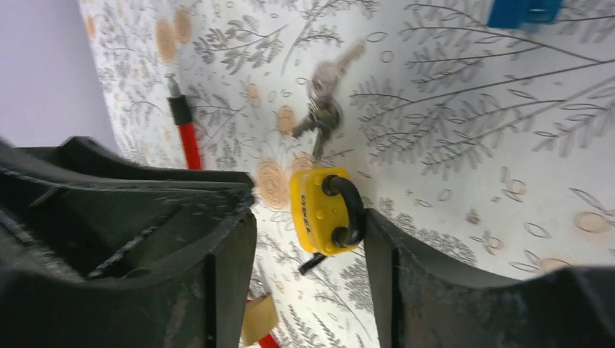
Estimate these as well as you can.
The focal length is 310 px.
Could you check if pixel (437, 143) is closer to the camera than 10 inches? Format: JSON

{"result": true}

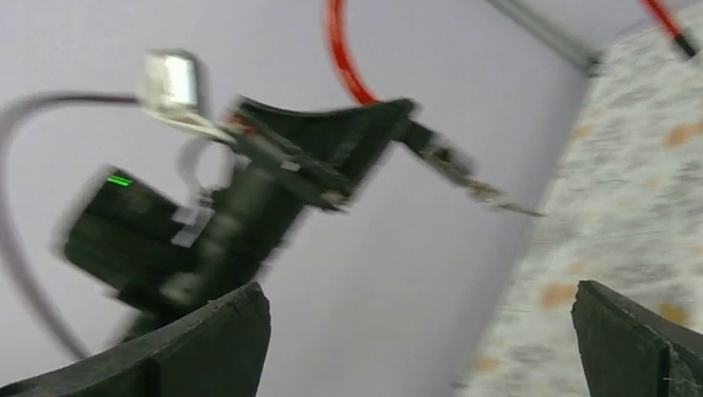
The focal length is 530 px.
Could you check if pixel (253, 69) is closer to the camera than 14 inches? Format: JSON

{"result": false}

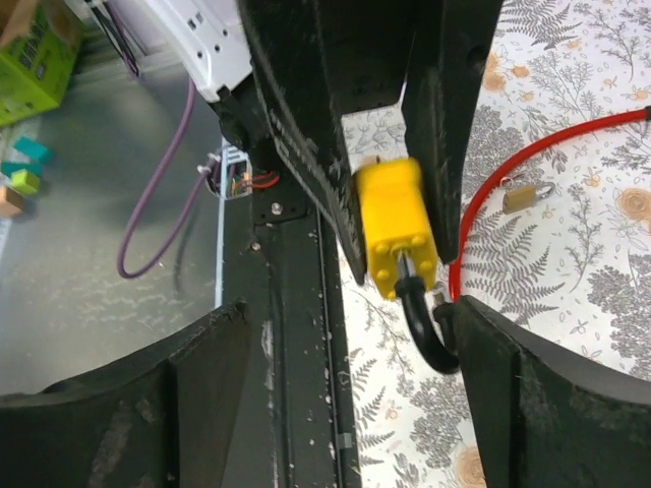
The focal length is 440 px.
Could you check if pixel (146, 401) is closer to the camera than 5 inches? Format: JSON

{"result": true}

